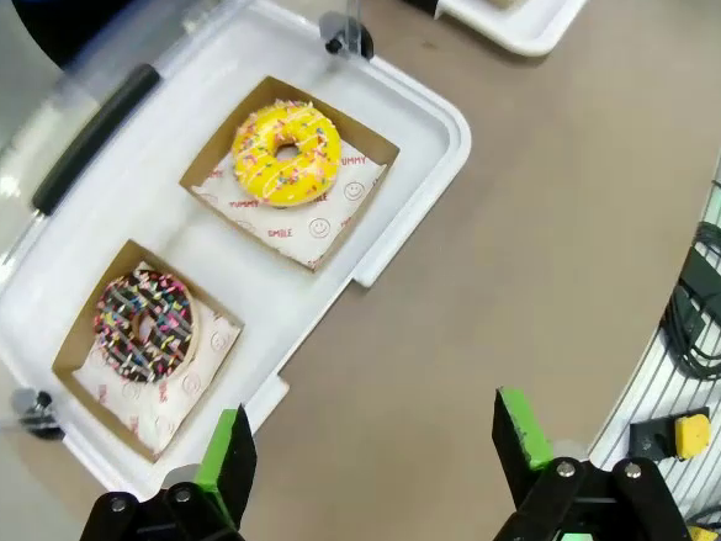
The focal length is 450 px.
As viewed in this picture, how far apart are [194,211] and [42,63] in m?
1.861

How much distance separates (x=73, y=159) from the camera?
7.21 inches

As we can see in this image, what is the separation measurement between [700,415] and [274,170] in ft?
2.014

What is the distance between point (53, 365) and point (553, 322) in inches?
17.61

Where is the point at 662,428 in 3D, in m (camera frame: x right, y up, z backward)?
(0.408, -0.212, -0.479)

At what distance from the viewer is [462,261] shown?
1.246 ft

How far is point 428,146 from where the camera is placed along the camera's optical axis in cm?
38.3

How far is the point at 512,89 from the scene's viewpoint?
1.360ft

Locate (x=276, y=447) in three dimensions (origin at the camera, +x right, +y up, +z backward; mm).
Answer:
(-69, -147, -347)

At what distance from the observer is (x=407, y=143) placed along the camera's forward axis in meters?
0.385

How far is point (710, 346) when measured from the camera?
514 millimetres

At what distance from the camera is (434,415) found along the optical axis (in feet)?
1.167

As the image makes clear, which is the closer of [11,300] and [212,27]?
[212,27]

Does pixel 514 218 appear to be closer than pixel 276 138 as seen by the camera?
No

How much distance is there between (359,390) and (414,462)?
7.8cm

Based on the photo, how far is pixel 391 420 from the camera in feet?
1.161

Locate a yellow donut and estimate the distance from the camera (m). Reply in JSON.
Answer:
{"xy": [287, 152], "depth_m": 0.383}

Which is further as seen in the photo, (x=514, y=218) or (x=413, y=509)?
(x=514, y=218)
